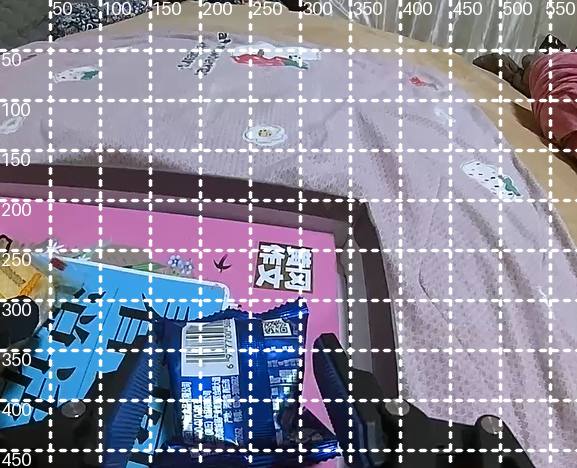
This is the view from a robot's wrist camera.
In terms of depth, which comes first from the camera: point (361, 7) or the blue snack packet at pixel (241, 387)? the blue snack packet at pixel (241, 387)
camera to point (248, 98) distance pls 0.335 m
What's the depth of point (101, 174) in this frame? 0.194 m
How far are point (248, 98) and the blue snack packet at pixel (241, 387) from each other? 0.298 m
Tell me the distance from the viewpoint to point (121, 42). 0.499 m
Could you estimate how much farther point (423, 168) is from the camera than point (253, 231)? 0.082 m
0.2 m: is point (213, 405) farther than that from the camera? no
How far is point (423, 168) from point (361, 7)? 2.135 m
